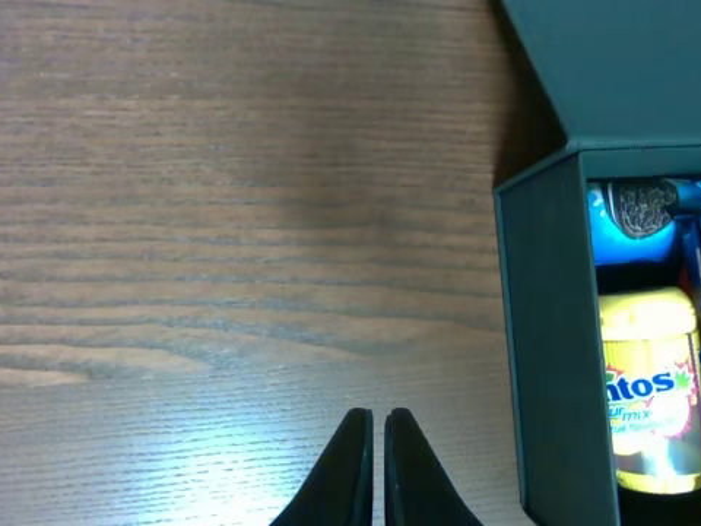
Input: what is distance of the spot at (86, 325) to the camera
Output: Maybe 243 millimetres.
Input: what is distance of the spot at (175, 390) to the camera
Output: Maybe 245 millimetres.
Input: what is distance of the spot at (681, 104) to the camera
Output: Maybe 201 millimetres.
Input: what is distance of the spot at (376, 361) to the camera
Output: Maybe 254 millimetres.
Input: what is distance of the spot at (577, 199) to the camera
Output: Maybe 189 millimetres.
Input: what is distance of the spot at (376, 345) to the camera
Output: Maybe 255 millimetres.
